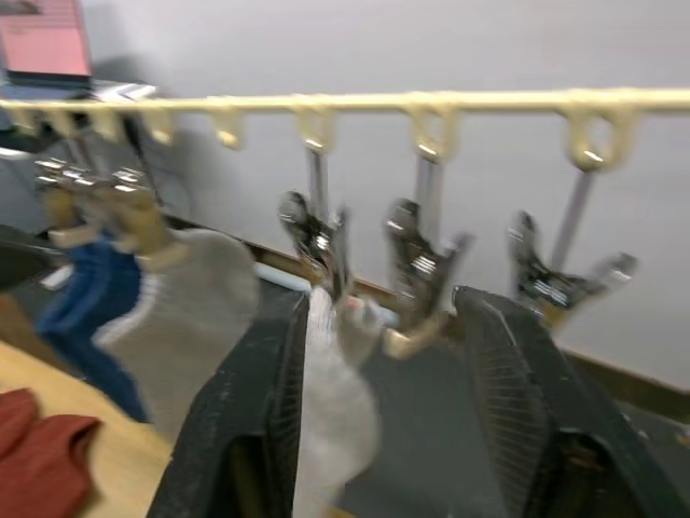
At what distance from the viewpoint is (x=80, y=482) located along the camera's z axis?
0.288 m

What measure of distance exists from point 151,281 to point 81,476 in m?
0.196

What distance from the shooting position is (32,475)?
0.975 feet

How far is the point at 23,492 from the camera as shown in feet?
0.949

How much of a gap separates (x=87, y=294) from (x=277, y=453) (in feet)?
0.680

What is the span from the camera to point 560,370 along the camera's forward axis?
66mm

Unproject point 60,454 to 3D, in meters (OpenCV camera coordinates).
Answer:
(-0.209, 0.145, 0.304)

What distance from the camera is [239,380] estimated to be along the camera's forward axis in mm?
67

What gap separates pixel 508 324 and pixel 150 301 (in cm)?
17.5

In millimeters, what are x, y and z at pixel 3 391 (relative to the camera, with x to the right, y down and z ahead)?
(-297, 117, 359)

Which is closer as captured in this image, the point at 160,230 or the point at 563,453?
the point at 563,453

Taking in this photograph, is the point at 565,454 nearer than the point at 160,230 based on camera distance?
Yes

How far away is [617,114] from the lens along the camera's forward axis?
12.4 cm

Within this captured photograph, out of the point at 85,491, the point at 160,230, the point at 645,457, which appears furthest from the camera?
the point at 85,491

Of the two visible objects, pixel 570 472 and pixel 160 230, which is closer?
pixel 570 472

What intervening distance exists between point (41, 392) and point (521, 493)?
16.45 inches

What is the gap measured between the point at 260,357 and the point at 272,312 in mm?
15

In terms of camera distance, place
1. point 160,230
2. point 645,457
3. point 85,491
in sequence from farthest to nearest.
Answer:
point 85,491
point 160,230
point 645,457

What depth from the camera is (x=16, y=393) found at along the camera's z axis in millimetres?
347

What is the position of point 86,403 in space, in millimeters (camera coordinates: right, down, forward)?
(-217, 122, 346)

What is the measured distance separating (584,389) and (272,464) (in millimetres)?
48

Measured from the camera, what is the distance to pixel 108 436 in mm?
324

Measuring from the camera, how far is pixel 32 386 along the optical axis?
361 millimetres
